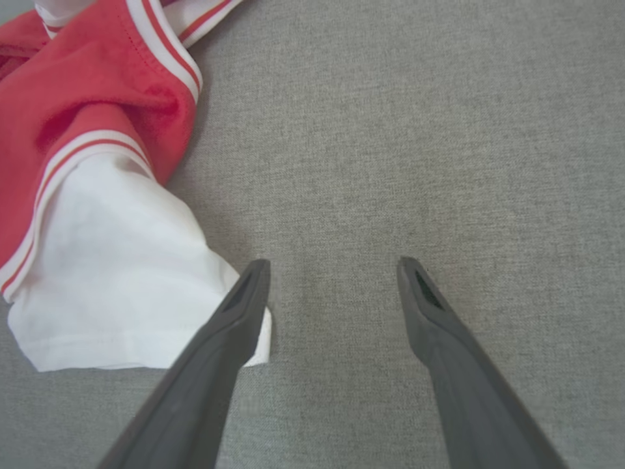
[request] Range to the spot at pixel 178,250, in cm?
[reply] 12.6 cm.
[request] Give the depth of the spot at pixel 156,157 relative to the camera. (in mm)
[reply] 167 mm.
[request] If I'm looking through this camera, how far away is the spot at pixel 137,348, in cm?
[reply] 15.2 cm.
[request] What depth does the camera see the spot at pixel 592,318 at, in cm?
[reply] 10.8 cm.
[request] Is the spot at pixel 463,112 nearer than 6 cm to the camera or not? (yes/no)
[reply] No.
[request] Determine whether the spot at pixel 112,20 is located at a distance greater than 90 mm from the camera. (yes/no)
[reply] Yes.
